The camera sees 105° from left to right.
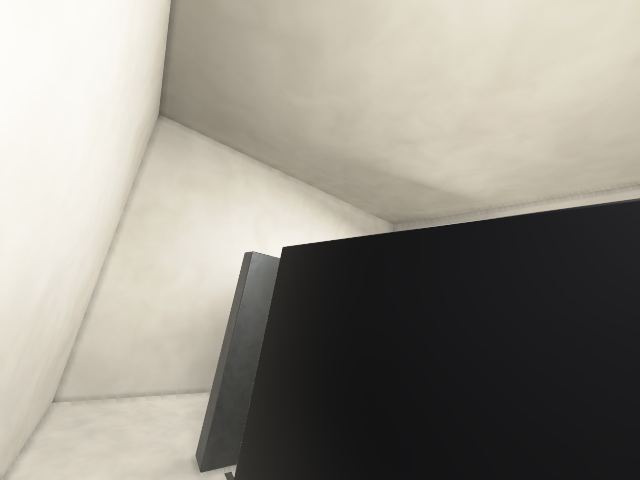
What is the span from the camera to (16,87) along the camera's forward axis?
42.2cm

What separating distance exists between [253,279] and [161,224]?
122.3cm

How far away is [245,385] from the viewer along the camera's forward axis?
1523mm

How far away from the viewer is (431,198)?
2979 mm

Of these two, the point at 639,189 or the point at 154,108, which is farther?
the point at 639,189

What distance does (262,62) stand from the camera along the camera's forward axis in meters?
1.569

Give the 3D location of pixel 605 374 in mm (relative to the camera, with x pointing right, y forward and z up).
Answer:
(480, 416, -226)

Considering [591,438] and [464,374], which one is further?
[464,374]

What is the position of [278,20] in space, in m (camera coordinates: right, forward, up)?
(-0.219, 1.308, 1.160)

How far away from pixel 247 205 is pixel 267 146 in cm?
65.4

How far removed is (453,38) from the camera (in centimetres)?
124.9

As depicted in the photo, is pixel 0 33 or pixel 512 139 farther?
pixel 512 139

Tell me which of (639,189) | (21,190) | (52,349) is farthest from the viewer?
(639,189)

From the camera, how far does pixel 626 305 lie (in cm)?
41.8

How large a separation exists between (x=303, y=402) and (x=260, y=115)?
204.1 cm

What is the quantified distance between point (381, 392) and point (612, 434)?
46.8 centimetres

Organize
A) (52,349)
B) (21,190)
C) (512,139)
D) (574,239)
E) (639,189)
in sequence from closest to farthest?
1. (574,239)
2. (21,190)
3. (52,349)
4. (512,139)
5. (639,189)

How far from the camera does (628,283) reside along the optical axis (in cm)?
42.2

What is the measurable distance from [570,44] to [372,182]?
1.783 metres

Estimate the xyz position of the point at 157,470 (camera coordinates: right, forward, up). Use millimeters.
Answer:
(-866, 1318, -1228)

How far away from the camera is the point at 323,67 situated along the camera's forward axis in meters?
1.530

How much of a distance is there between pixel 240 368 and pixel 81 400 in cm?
137.4

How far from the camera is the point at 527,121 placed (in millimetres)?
1661
